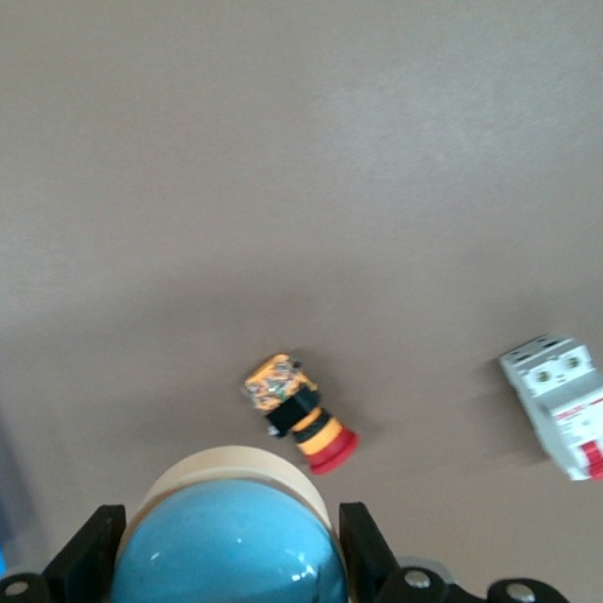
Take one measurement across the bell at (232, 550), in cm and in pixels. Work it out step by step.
Real size ≈ 5.4 cm
Opposite edges: (118, 550), (340, 550)
Apparent size = 340 - 118 = 222 px
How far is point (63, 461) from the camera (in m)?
0.383
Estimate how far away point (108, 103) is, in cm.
32.6
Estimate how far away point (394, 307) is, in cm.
33.7
